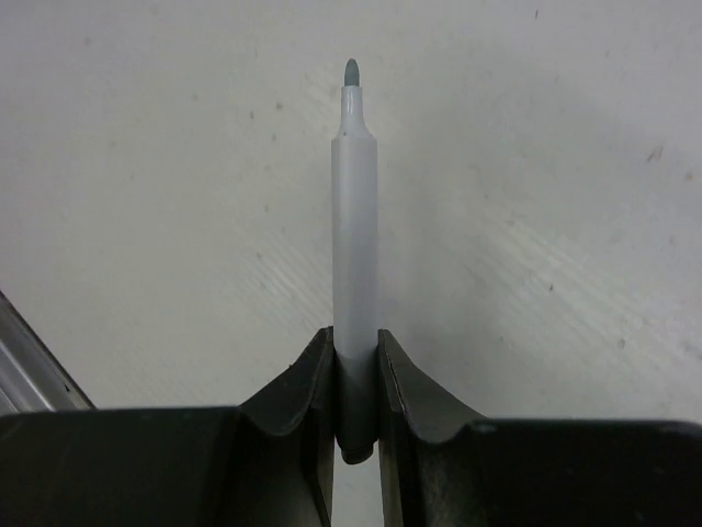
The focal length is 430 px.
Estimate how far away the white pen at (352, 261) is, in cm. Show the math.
True size ≈ 1.2 cm
Edge pixels: (332, 262), (376, 261)
Size in the image = √((376 - 332)² + (262 - 261)²) = 44 px
Distance = focal length × true size / size in the image = 430 × 1.2 / 44 = 11.7 cm
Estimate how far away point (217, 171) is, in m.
0.223
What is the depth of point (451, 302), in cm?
18.9
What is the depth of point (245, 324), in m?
0.213
